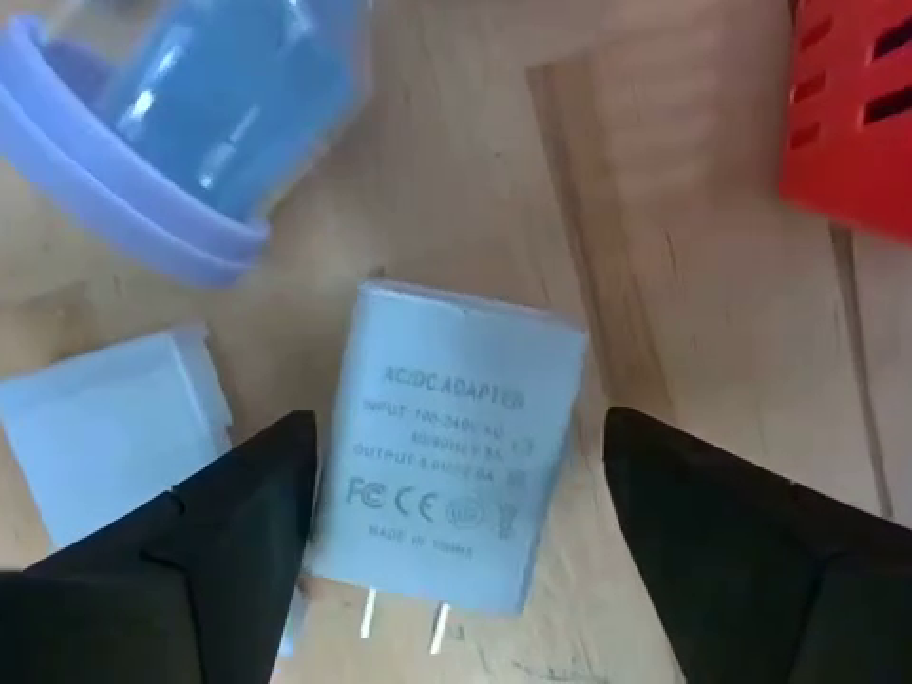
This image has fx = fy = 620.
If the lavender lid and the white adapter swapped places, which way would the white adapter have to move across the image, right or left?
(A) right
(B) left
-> (B) left
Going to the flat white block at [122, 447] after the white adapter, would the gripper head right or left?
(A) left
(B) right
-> (A) left
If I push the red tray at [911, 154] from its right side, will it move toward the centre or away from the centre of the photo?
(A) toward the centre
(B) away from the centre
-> (A) toward the centre
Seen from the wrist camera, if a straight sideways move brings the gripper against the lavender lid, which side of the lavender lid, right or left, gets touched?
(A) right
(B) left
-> (A) right
